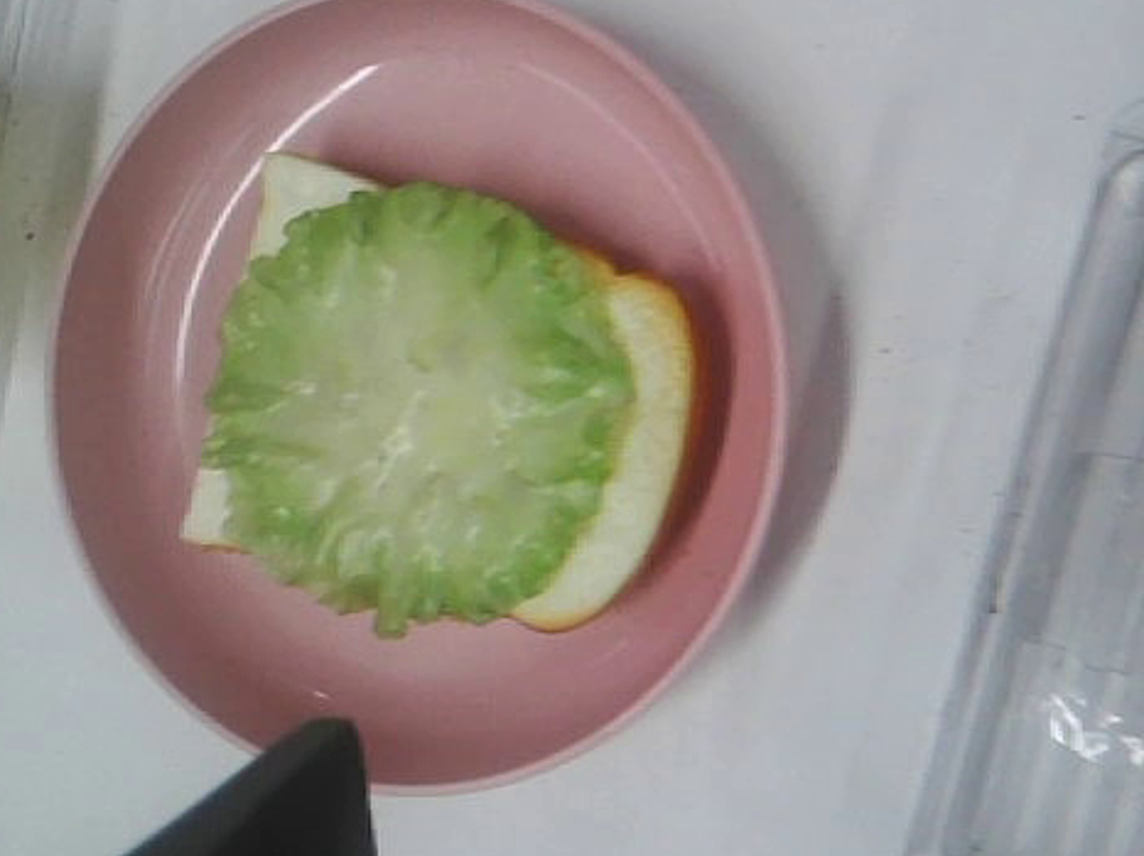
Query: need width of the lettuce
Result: About 11.3 cm
